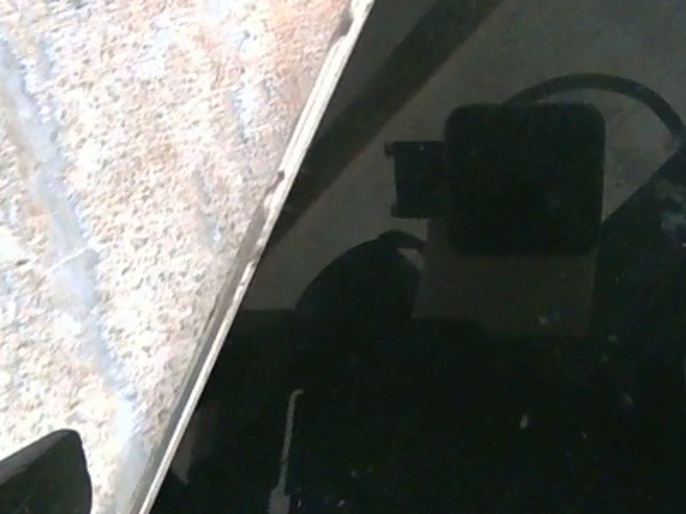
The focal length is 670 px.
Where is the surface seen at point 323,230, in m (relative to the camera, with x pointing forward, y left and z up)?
(0.094, 0.003, 0.004)

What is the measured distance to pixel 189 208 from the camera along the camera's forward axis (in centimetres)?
11.0

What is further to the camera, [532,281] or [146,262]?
[146,262]

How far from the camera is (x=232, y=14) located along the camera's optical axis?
10.5 cm

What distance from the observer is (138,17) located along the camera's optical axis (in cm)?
10.8

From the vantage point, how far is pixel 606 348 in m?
0.087

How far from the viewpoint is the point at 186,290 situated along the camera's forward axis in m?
0.111

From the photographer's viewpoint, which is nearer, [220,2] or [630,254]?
[630,254]

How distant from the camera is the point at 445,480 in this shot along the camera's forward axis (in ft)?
0.308

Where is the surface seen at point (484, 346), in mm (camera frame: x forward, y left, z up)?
(91, -19, -12)

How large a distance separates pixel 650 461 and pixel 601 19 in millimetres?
59

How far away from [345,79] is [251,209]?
28 millimetres

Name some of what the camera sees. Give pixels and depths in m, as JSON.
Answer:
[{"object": "bare silver-edged phone", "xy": [534, 239], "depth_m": 0.088}]

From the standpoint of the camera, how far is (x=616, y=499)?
0.089 metres

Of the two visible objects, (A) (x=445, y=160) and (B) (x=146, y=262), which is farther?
(B) (x=146, y=262)

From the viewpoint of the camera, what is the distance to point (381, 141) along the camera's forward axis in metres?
0.091

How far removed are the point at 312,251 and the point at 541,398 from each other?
3.7 centimetres
